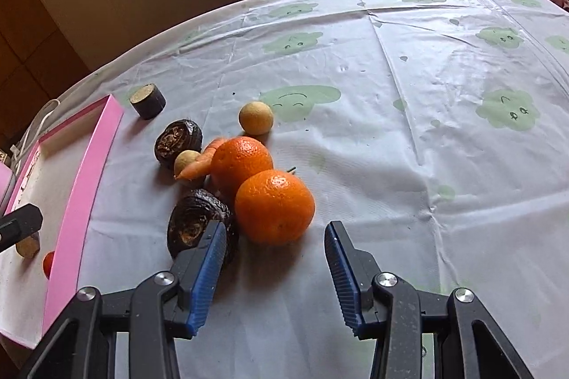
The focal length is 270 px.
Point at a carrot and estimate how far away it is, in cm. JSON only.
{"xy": [199, 169], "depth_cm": 16.7}
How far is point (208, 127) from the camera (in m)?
0.234
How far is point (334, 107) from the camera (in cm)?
20.1
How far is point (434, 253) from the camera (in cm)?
11.4
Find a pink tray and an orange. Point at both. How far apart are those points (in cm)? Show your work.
Pink tray: pixel (59, 177), depth ≈ 27.1 cm
Orange: pixel (275, 207), depth ≈ 12.7 cm
Gap across the image ≈ 28.0 cm
Depth gap = 27.1 − 12.7 = 14.4 cm
Total distance = √(gap across the image² + depth gap²) = √(28.0² + 14.4²) = 31.5 cm
